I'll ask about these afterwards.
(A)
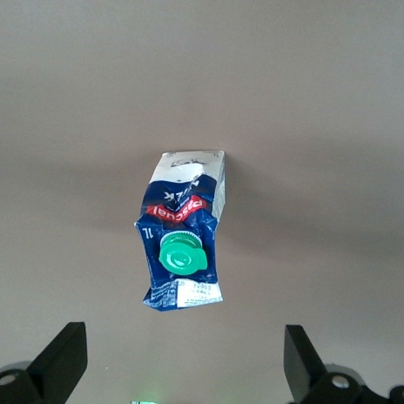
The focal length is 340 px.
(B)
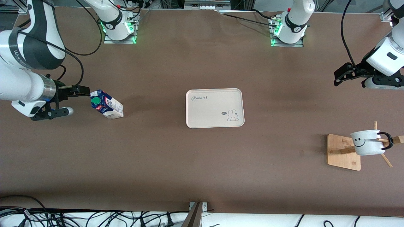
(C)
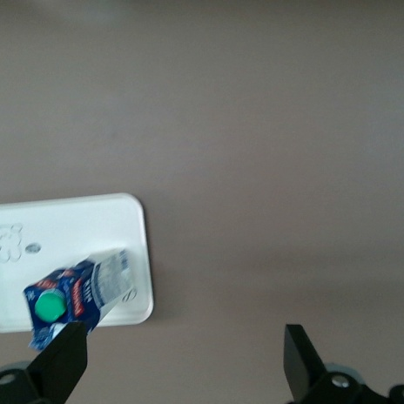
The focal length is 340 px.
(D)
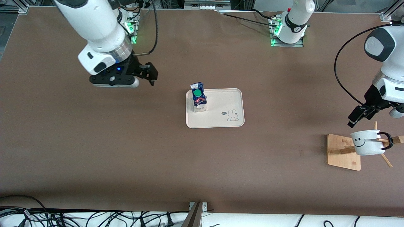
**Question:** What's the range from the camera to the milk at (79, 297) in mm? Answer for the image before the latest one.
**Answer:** 409

